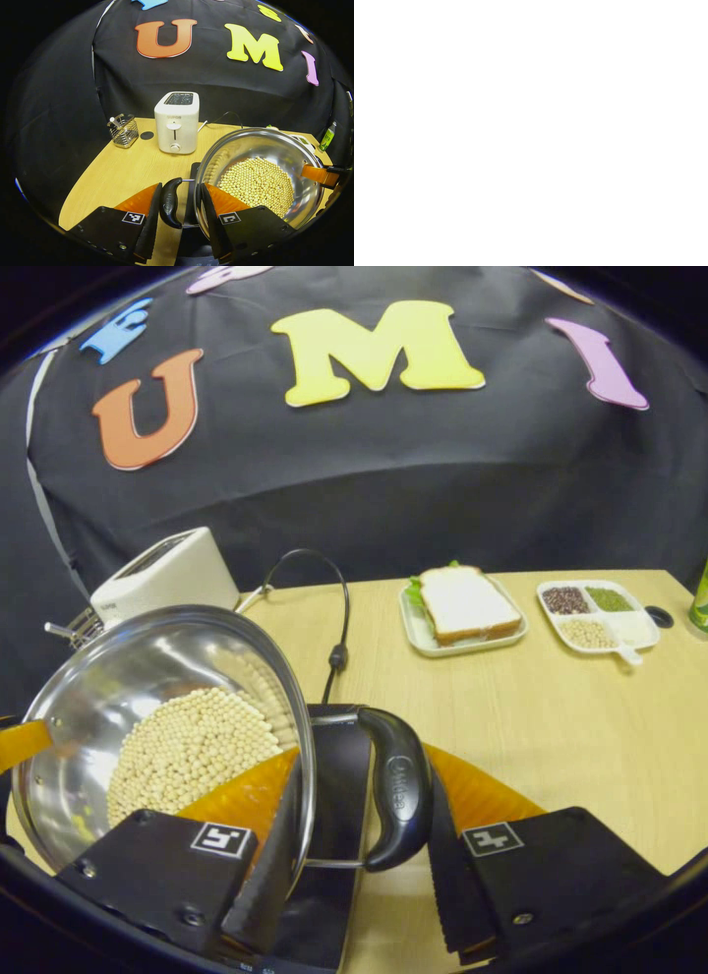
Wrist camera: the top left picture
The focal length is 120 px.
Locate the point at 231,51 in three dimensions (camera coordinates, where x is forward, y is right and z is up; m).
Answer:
(0.412, 0.256, 0.454)

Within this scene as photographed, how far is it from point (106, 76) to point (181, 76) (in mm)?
412

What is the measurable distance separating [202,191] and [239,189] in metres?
0.106

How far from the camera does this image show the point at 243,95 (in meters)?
0.529

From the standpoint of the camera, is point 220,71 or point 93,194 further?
point 220,71

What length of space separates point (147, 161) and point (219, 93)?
482 millimetres

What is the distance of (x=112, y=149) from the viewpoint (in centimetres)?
36.8

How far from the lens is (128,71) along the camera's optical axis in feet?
1.631

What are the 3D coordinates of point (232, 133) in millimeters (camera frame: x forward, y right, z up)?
(204, 102, -2)

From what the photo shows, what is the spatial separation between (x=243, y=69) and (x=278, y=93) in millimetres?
268

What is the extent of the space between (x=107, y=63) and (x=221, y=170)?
0.718m

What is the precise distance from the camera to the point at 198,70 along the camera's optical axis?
1.625 feet

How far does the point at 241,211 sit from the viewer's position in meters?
0.062

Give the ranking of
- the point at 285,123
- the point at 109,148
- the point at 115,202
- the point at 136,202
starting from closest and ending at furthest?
the point at 136,202 → the point at 115,202 → the point at 109,148 → the point at 285,123

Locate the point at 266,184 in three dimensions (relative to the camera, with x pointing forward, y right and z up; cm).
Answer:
(16.7, 17.2, -11.5)

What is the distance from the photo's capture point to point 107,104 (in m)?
0.589

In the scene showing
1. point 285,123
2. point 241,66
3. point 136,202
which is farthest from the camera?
point 285,123

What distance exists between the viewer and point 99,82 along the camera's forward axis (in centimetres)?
50.3

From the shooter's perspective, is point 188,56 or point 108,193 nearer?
point 108,193

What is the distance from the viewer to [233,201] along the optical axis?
0.275 feet

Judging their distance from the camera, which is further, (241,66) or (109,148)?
(241,66)

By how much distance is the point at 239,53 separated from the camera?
0.410 m

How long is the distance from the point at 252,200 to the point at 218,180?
0.266ft
